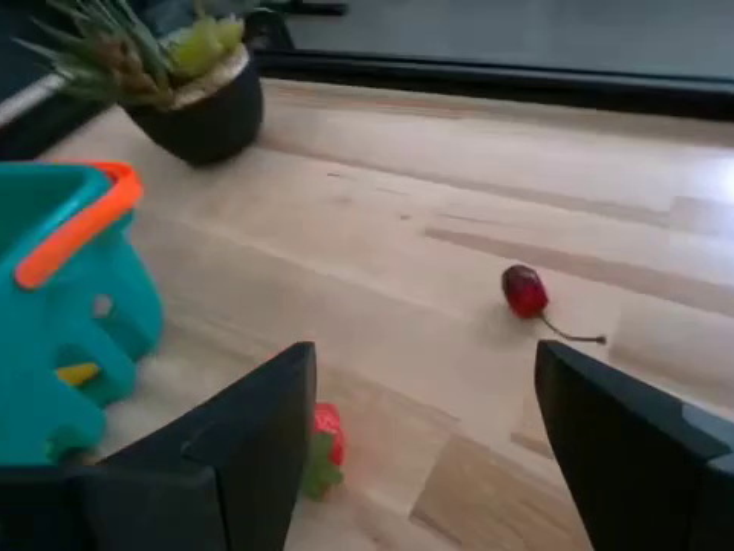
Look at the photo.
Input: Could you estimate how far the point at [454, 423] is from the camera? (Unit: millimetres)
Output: 205 millimetres
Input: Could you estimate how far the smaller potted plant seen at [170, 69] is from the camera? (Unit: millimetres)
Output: 351 millimetres
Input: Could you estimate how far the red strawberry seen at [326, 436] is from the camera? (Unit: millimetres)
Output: 186 millimetres
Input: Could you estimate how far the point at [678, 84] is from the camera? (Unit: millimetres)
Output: 290 millimetres
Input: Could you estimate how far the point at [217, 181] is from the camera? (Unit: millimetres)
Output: 378 millimetres
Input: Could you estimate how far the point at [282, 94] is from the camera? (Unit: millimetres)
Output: 449 millimetres
